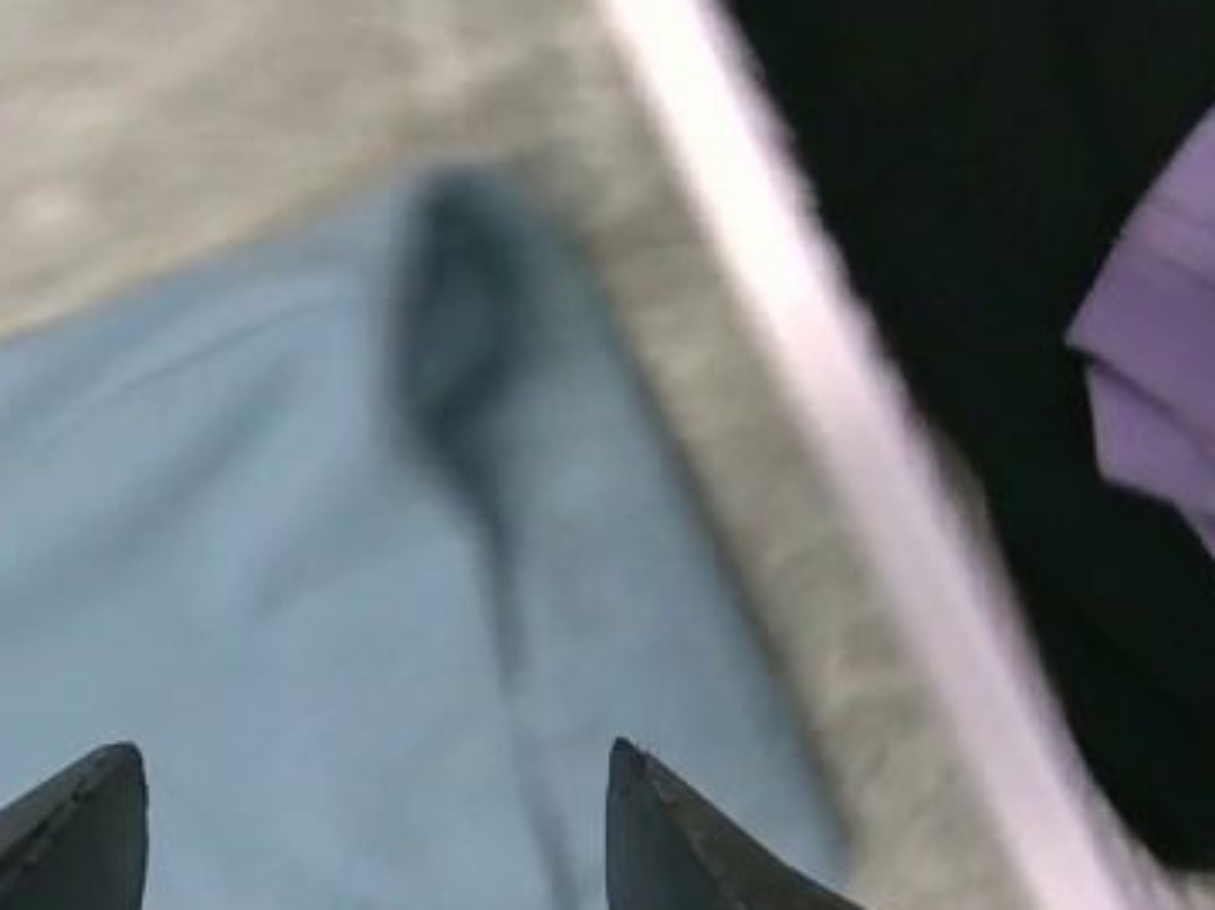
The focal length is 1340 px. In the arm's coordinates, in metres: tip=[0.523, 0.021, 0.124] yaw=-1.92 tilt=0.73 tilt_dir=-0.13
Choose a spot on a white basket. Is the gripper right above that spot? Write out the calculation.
White basket: at (847, 387)
Going straight down, the gripper lands at: (504, 620)
Gap right in the picture: about 0.052 m
Gap up in the picture: about 0.044 m
Picture right, in the arm's axes = (cos(yaw), sin(yaw)) = (cos(-1.92), sin(-1.92)) = (-0.342, -0.940)
Picture up, in the arm's axes = (-sin(yaw), cos(yaw)) = (0.940, -0.342)
Move = gap right * picture right + gap up * picture up = 0.052 * (-0.342, -0.940) + 0.044 * (0.940, -0.342) = (0.024, -0.064) m
Target = tip + move = (0.523, 0.021) + (0.024, -0.064) = (0.547, -0.043) m
Distance to move = sqrt(0.024^2 + (-0.064)^2) = 0.068 m
Lined up (within 0.02 m)? 0.068 >= 0.02, so no
